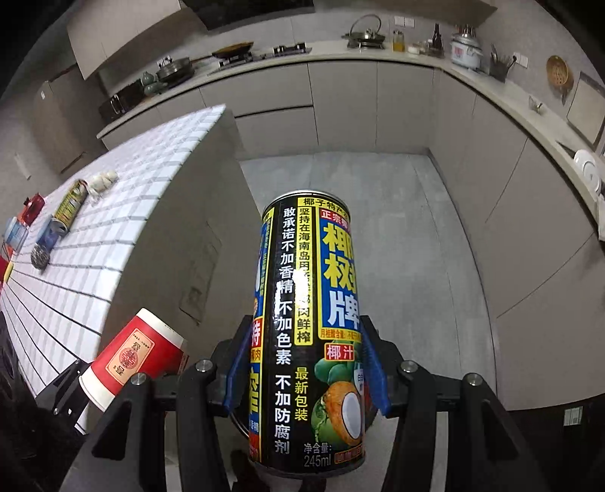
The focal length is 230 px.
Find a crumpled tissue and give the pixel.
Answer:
[102, 182]

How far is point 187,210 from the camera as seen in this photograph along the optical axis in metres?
0.35

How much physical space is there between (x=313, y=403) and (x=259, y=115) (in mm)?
1755

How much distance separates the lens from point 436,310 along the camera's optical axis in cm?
95.6

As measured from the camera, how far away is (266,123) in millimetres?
1471

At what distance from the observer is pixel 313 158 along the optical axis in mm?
1656

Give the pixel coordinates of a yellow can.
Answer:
(70, 206)

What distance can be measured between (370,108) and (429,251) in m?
1.02

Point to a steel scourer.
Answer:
(40, 257)

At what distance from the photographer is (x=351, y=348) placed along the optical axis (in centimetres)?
8.8

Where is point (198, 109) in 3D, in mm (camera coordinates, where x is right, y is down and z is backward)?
(-785, -1123, -1317)

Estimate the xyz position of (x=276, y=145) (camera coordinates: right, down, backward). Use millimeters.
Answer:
(-224, -901, -1646)

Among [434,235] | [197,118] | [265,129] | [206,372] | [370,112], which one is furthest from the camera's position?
[265,129]

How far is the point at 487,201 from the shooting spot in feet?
2.74

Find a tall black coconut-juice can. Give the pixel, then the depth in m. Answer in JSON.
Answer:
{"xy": [306, 333], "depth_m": 0.084}

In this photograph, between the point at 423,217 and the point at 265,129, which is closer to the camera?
the point at 423,217

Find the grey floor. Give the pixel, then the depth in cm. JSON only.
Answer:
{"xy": [397, 227], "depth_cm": 122.5}

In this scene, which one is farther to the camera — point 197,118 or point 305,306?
point 197,118

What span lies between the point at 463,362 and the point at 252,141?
196.6 centimetres

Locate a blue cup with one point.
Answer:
(49, 235)

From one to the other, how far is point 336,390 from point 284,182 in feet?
5.24

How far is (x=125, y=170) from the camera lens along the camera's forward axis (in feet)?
1.13

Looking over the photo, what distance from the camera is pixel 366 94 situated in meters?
1.19
